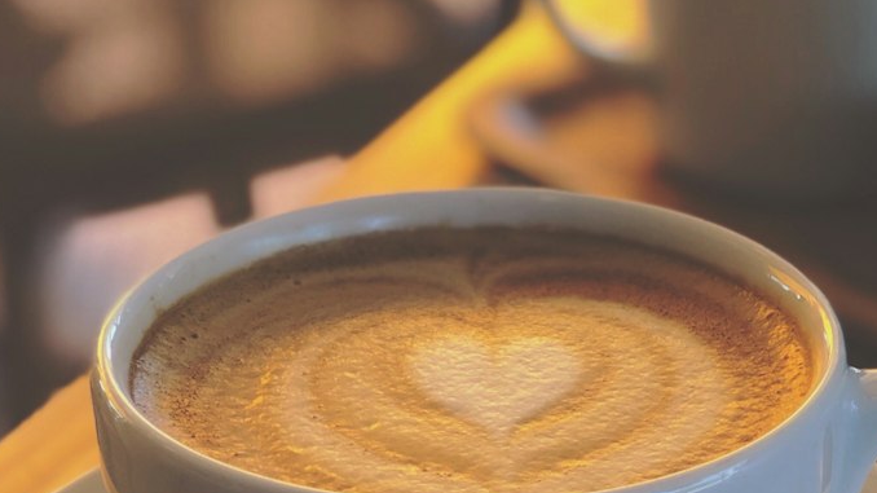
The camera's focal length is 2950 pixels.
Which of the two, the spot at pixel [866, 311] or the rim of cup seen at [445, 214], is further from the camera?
Probably the spot at pixel [866, 311].
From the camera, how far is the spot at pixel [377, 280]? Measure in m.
0.469 m or so.
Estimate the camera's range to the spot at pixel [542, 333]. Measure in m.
Looks like 0.454 m.
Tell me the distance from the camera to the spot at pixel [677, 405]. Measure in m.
About 0.431 m.
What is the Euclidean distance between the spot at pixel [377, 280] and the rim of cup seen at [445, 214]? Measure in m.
Roughly 0.018 m.
